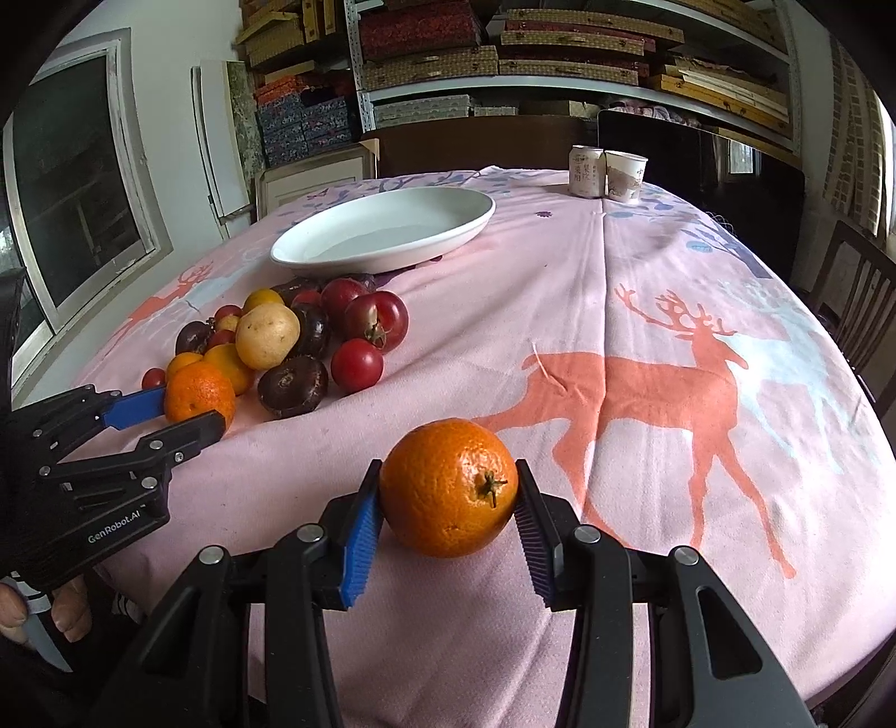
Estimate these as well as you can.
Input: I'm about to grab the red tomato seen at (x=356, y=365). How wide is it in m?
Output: 0.029 m
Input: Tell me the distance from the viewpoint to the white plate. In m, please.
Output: 0.399 m
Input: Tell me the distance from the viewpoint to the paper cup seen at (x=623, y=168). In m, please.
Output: 0.423 m
